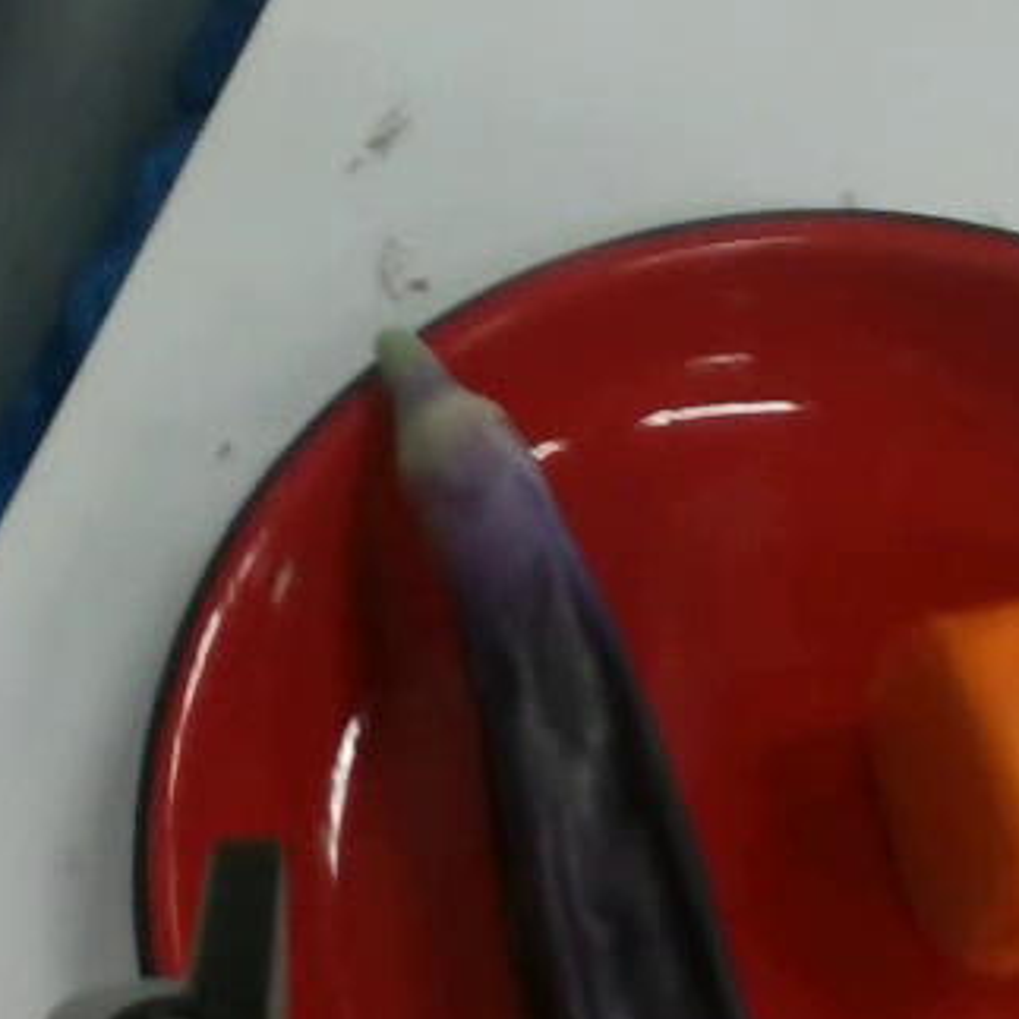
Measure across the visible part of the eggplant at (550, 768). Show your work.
Physical size ≈ 2.9 cm
Opposite edges: (490, 786), (657, 738)
Apparent size = sqrt((657 - 490)^2 + (786 - 738)^2) = 174 px
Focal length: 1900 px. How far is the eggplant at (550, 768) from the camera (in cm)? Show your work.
Distance from the camera = focal length * physical size / apparent size = 1900 * 2.9 / 174 = 31.7 cm
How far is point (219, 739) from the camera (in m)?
0.35
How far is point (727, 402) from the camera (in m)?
0.39
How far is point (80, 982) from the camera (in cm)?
36.0
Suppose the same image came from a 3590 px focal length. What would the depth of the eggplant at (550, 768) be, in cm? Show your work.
Distance from the camera = focal length * physical size / apparent size = 3590 * 2.9 / 174 = 59.8 cm
